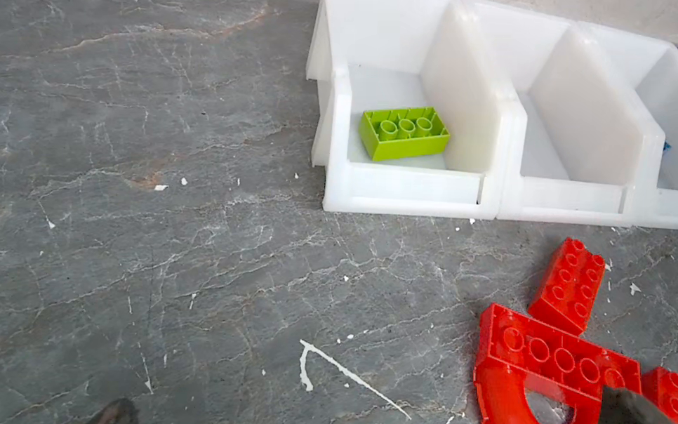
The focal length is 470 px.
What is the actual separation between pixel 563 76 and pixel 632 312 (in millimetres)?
199

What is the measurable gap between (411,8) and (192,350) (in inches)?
11.25

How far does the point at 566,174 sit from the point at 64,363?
1.240 ft

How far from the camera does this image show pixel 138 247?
0.279 metres

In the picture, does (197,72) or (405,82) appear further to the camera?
(405,82)

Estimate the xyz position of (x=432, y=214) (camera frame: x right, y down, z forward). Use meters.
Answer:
(0.063, 0.000, 0.307)

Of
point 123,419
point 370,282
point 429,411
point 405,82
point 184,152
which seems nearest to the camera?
point 123,419

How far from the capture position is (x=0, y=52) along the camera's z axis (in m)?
0.337

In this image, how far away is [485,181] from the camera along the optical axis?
0.306 meters

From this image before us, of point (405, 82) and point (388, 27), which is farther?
point (405, 82)

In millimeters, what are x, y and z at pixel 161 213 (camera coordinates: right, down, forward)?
(-105, -1, 294)

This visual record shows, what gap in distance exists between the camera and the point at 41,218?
0.277 meters

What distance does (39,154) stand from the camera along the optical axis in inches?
11.76

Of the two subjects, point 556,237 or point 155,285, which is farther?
point 556,237

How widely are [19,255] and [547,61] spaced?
431 mm

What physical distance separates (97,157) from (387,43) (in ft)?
0.780

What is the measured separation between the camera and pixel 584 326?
0.296 meters

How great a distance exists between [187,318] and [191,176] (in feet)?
0.298

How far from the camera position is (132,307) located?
26.0cm

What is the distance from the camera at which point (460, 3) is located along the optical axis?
37.0 cm

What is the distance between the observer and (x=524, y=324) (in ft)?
0.934

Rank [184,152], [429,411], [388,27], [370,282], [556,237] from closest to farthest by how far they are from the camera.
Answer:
[429,411]
[370,282]
[184,152]
[556,237]
[388,27]

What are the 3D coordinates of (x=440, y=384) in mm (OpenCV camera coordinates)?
(59, 90, 273)
